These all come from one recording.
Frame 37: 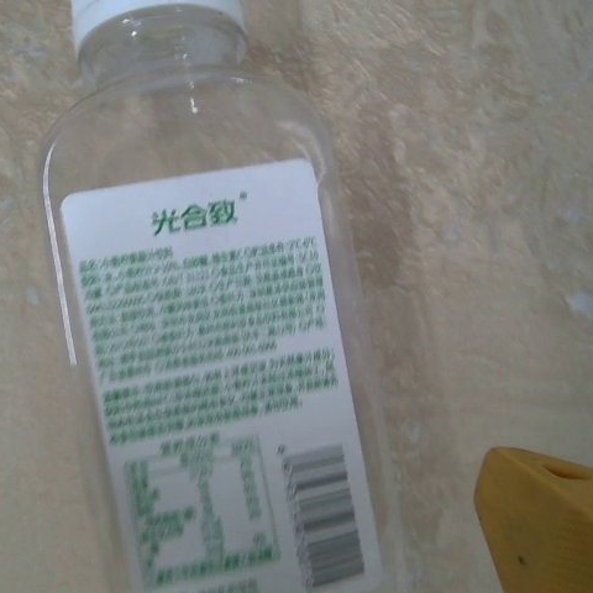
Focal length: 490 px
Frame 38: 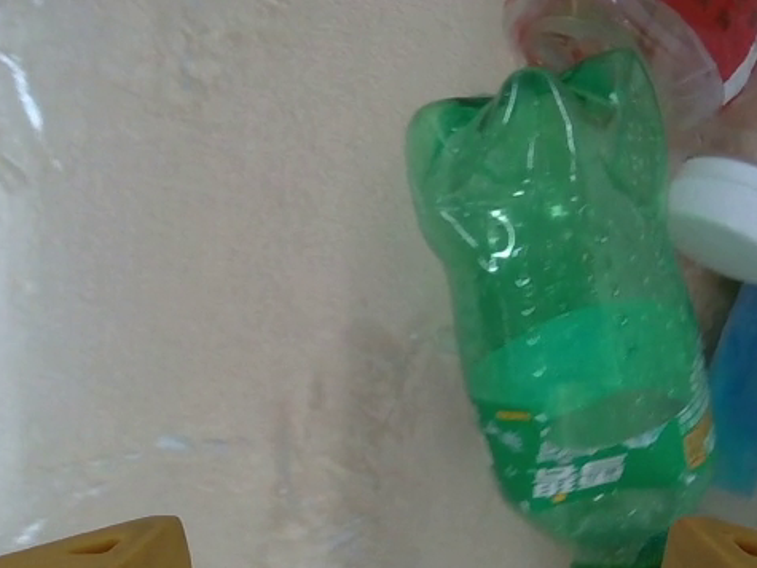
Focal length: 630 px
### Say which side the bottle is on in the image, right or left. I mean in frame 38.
right

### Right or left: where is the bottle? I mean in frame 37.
left

